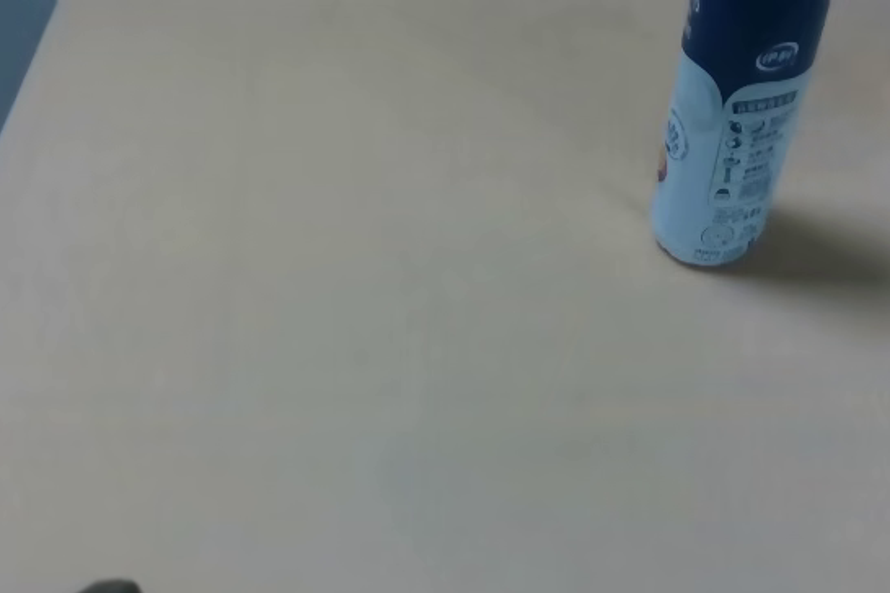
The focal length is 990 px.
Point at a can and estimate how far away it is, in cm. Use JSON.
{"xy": [749, 49], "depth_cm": 34.2}
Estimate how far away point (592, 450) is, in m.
0.389
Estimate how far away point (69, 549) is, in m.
0.370
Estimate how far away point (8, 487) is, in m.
0.385
